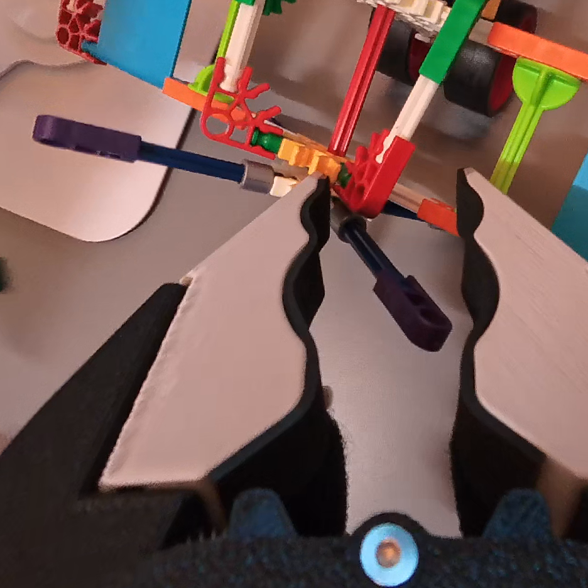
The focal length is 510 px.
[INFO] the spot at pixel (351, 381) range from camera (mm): 224
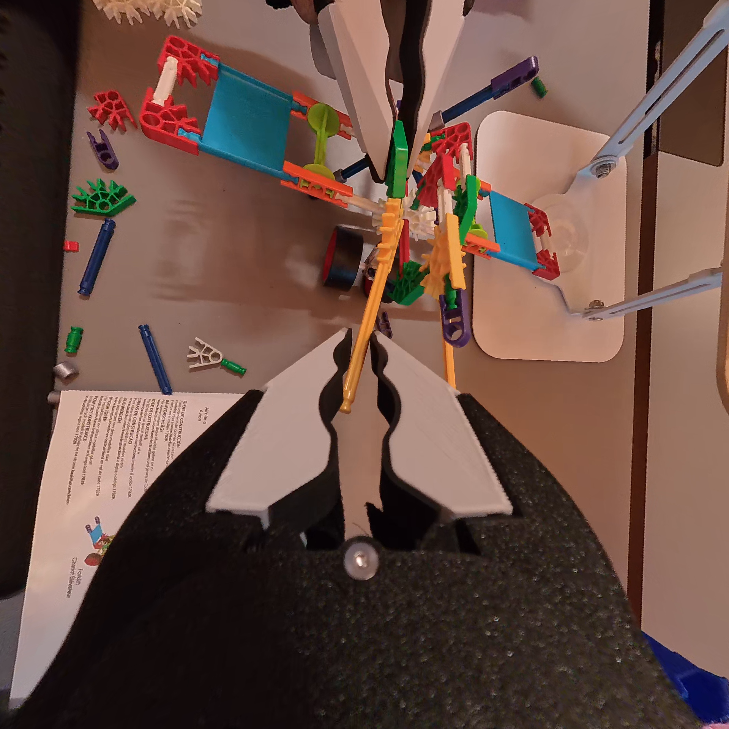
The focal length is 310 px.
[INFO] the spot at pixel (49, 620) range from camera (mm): 187
